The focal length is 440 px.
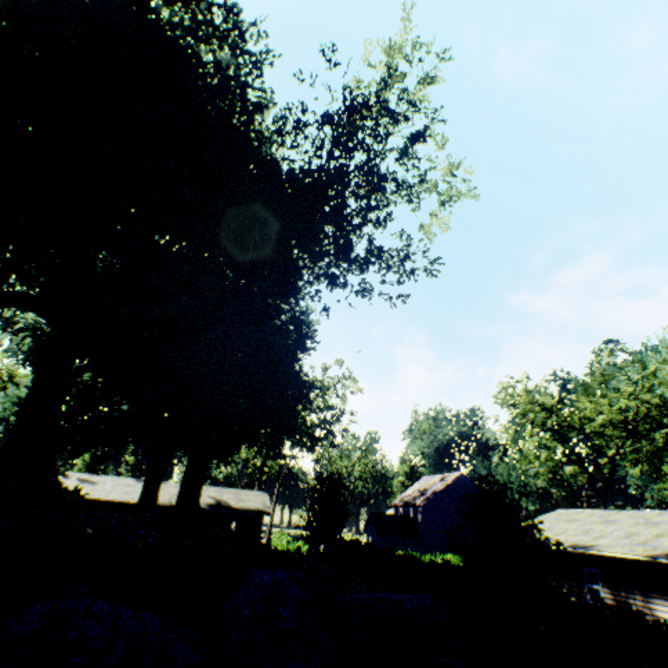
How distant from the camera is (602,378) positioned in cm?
3971

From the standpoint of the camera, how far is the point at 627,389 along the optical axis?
38.6m

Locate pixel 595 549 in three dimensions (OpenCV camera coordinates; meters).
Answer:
(12.53, 10.28, 21.29)

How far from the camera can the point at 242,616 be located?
10.9m

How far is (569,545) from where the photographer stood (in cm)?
2308

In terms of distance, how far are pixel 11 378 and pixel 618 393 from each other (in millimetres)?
65309

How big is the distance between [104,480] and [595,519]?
44742 mm

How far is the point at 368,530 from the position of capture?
55.7m

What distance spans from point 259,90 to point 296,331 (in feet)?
60.5

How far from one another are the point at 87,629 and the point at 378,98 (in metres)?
18.3

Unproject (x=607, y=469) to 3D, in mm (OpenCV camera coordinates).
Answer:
(29680, 14567, 47865)

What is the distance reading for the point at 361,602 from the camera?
36.2 feet

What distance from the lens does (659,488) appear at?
65101 millimetres

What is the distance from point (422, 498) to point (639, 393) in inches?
1081

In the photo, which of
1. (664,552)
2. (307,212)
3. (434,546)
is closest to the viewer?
(307,212)

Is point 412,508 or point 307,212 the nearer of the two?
point 307,212

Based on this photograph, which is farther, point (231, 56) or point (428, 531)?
point (428, 531)

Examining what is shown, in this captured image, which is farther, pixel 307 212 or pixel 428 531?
pixel 428 531

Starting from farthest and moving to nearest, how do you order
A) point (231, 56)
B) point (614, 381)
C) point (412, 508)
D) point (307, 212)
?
point (614, 381) → point (412, 508) → point (231, 56) → point (307, 212)

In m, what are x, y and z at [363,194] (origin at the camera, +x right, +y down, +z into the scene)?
(1.42, -6.85, 21.35)

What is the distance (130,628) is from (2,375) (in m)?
55.8

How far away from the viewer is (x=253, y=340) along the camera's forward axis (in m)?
33.1

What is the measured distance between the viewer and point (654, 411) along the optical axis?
42.1 meters
